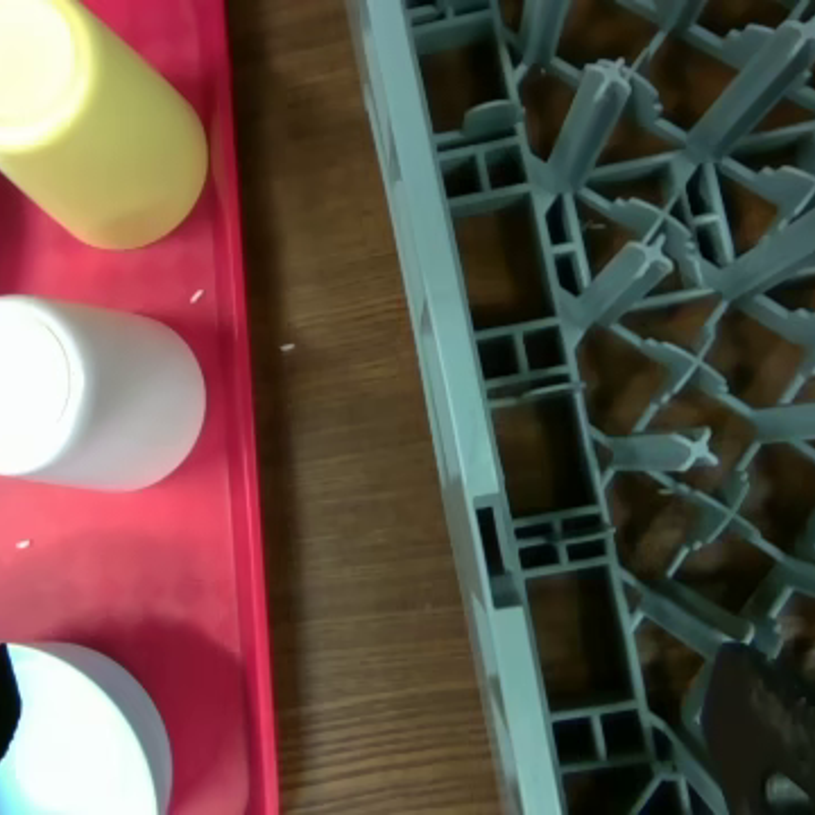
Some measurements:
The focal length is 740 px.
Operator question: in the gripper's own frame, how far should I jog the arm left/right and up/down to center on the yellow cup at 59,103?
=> It's 3.6 inches left and 2.5 inches up in the gripper's frame.
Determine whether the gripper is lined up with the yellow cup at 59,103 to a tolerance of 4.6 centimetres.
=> no
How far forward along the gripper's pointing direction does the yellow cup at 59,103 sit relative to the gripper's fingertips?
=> That'd be 6.8 inches.
